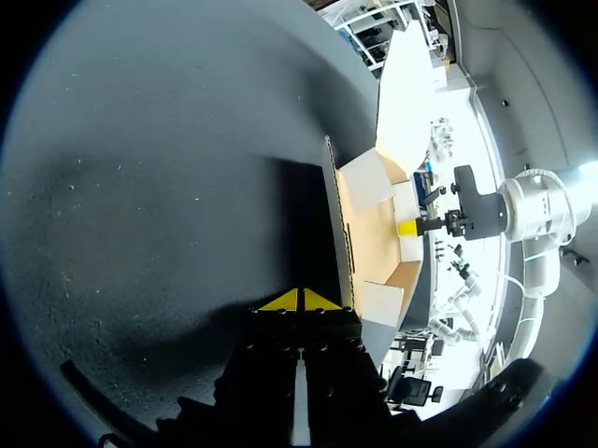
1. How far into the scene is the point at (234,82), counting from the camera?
Maybe 3.6 in.
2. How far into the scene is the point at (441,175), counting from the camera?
Maybe 146.6 in.
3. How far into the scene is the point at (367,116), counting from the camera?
Maybe 11.3 in.
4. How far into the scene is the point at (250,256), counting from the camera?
Maybe 3.5 in.
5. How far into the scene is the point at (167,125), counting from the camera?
Maybe 2.5 in.
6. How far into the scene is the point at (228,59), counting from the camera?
Maybe 3.5 in.
